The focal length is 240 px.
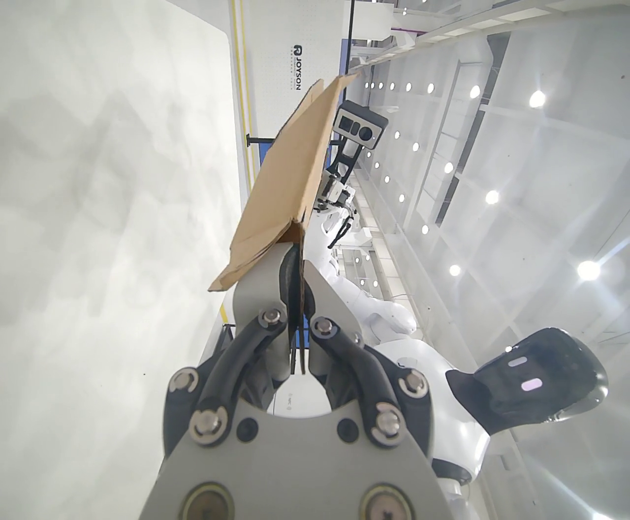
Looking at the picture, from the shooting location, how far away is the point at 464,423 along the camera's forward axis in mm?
454

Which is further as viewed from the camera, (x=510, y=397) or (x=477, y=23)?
(x=477, y=23)

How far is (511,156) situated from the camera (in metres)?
3.57

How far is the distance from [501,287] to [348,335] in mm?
4928

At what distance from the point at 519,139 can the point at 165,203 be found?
5135 millimetres

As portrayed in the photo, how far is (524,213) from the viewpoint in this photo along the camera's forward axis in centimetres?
341.9

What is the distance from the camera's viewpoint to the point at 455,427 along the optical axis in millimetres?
443

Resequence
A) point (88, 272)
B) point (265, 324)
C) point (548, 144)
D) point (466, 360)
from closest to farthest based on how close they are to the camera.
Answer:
point (265, 324)
point (88, 272)
point (548, 144)
point (466, 360)

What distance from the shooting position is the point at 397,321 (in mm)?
699

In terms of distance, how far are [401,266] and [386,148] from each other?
11.575ft

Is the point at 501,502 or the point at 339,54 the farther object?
the point at 501,502

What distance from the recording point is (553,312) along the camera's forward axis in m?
3.02

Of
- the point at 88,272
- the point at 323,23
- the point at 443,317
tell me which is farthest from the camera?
the point at 443,317

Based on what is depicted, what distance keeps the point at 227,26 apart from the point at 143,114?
8.953 feet

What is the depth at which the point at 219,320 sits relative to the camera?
2.27 meters

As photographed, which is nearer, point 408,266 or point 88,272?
point 88,272

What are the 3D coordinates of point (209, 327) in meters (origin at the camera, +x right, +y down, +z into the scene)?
(-0.221, 0.153, 0.567)

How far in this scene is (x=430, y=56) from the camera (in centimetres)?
495.6

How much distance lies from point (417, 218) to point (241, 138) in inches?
180.26

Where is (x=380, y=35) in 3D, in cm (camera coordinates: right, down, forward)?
(113.6, -327.6, 315.8)

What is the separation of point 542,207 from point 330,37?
3.63 meters

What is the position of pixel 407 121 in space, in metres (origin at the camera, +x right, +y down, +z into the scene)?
(2.767, -3.685, 5.933)

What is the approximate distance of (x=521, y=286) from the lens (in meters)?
3.44
